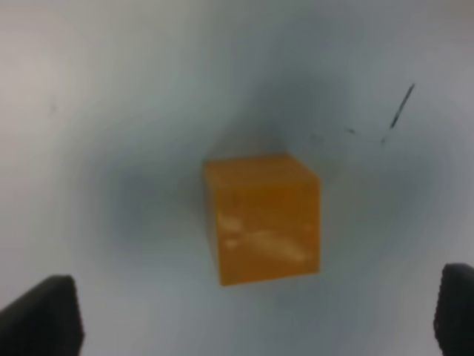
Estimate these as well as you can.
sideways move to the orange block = Right by 0.006 m
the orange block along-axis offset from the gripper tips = 0.046 m
